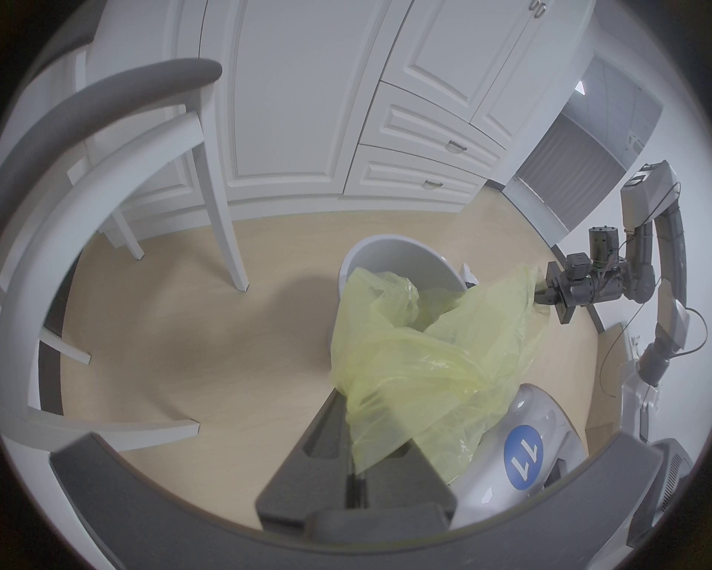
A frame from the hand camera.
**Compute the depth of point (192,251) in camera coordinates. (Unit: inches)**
Point (192,251) has a depth from the camera of 17.1 in.

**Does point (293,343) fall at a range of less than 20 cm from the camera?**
No

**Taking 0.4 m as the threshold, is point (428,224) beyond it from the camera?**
Yes

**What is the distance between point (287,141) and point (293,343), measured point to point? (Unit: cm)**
Point (287,141) and point (293,343) sit about 48.8 cm from each other.

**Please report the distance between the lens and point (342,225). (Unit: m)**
The distance from the camera to point (342,225) is 0.656 m.

